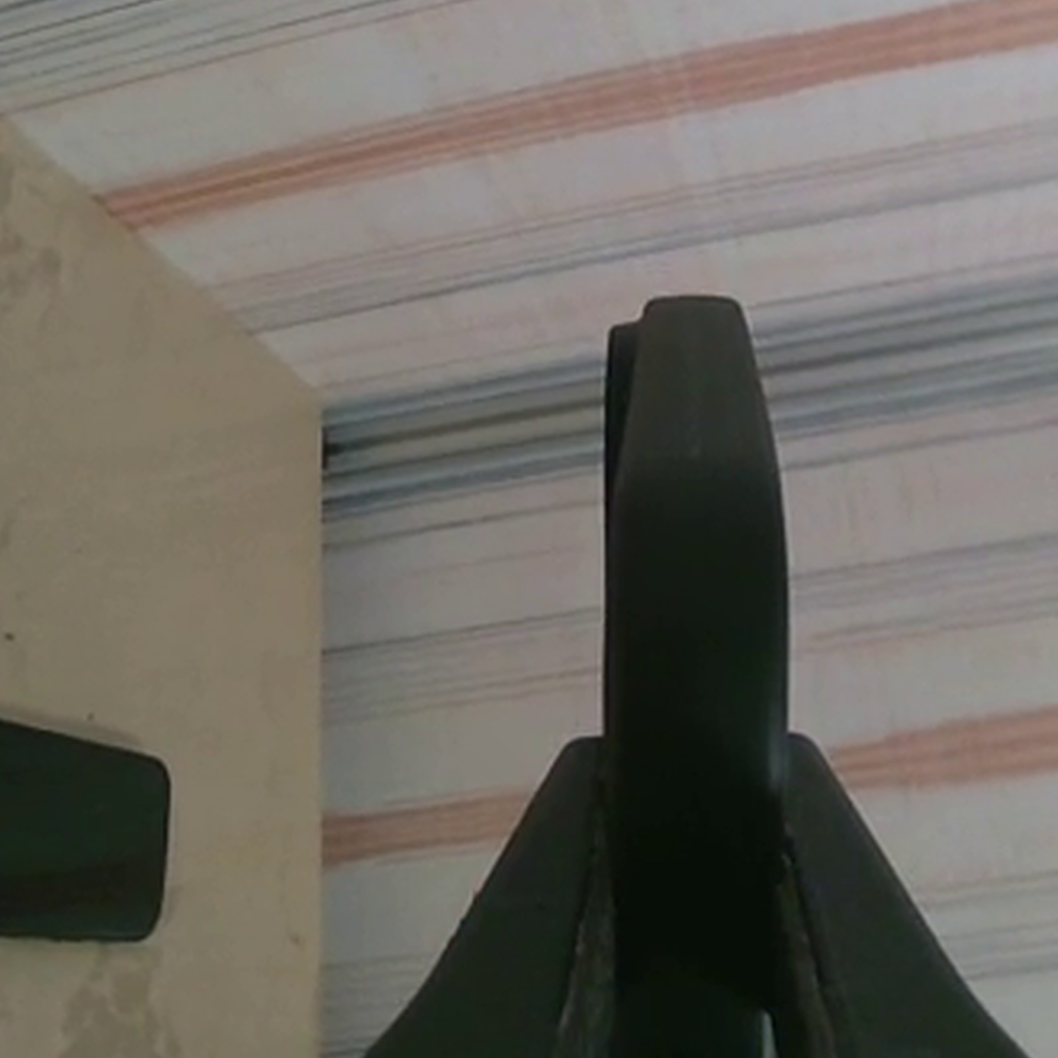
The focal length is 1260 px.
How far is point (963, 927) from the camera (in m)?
0.705
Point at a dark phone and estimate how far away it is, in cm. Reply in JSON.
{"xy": [24, 834], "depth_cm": 46.2}
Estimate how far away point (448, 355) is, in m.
0.805
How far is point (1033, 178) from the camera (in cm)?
68.9
